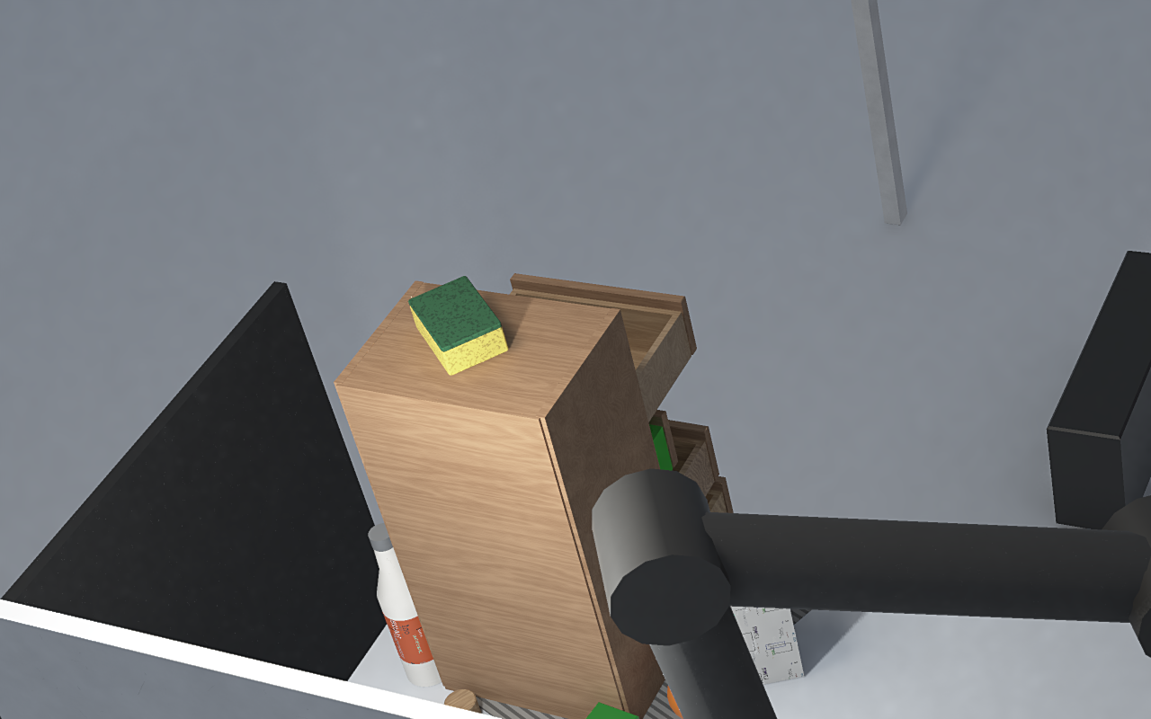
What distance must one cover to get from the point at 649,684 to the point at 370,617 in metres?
0.744

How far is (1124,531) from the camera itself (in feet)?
6.443

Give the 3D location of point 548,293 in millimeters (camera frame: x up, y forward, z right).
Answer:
(79, 2608, -32)

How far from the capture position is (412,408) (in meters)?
2.316

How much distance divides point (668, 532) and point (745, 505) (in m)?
2.280

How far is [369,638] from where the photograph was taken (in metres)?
3.186

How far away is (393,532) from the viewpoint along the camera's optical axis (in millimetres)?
2480

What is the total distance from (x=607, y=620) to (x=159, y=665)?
62.2 centimetres

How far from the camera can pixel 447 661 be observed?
2.601 meters

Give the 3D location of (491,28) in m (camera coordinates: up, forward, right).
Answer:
(0.872, 5.776, -0.221)

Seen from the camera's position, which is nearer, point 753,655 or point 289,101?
point 753,655

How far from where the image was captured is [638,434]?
2.429 metres

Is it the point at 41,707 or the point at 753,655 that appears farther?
the point at 753,655

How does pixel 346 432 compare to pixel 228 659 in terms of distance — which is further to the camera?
pixel 346 432

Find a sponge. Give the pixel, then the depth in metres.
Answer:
[458, 325], 2.321 metres

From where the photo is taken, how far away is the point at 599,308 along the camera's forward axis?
235.8cm

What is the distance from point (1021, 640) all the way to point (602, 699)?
485mm

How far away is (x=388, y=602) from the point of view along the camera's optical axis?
257.1cm
